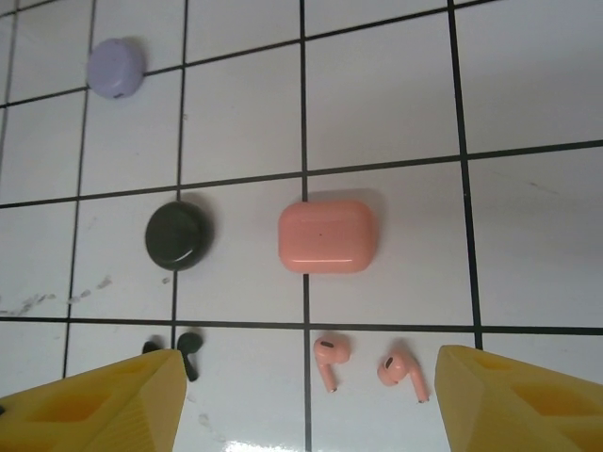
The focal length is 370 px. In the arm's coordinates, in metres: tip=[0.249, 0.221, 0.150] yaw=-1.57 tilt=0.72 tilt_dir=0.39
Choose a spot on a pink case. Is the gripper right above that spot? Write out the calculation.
Pink case: at (328, 235)
Going straight down, the gripper lands at: (382, 328)
Offset right in the image ≈ -0.025 m
Offset up in the image ≈ 0.055 m
Image right, in the arm's axes = (cos(yaw), sin(yaw)) = (cos(-1.57), sin(-1.57)) = (0.001, -1.000)
Image up, in the arm's axes = (-sin(yaw), cos(yaw)) = (1.000, 0.001)
Move = offset right · image right + offset up · image up = -0.025 · (0.001, -1.000) + 0.055 · (1.000, 0.001) = (0.055, 0.025) m
Target = tip + move = (0.249, 0.221) + (0.055, 0.025) = (0.304, 0.246) m
Length of the move = √(0.055² + 0.025²) = 0.060 m
Lined up (within 0.02 m)? 0.060 ≥ 0.02, so no
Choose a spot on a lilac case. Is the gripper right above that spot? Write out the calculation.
Lilac case: at (116, 68)
Going straight down, the gripper lands at: (382, 328)
Offset right in the image ≈ -0.193 m
Offset up in the image ≈ 0.200 m
Image right, in the arm's axes = (cos(yaw), sin(yaw)) = (cos(-1.57), sin(-1.57)) = (0.001, -1.000)
Image up, in the arm's axes = (-sin(yaw), cos(yaw)) = (1.000, 0.001)
Move = offset right · image right + offset up · image up = -0.193 · (0.001, -1.000) + 0.200 · (1.000, 0.001) = (0.200, 0.193) m
Target = tip + move = (0.249, 0.221) + (0.200, 0.193) = (0.449, 0.414) m
Length of the move = √(0.200² + 0.193²) = 0.278 m
Lined up (within 0.02 m)? 0.278 ≥ 0.02, so no
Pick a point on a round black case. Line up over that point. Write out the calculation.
Round black case: at (179, 234)
Going straight down, the gripper lands at: (382, 328)
Offset right in the image ≈ -0.131 m
Offset up in the image ≈ 0.063 m
Image right, in the arm's axes = (cos(yaw), sin(yaw)) = (cos(-1.57), sin(-1.57)) = (0.001, -1.000)
Image up, in the arm's axes = (-sin(yaw), cos(yaw)) = (1.000, 0.001)
Move = offset right · image right + offset up · image up = -0.131 · (0.001, -1.000) + 0.063 · (1.000, 0.001) = (0.063, 0.131) m
Target = tip + move = (0.249, 0.221) + (0.063, 0.131) = (0.312, 0.352) m
Length of the move = √(0.063² + 0.131²) = 0.145 m
Lined up before moving (within 0.02 m)? 0.145 ≥ 0.02, so no
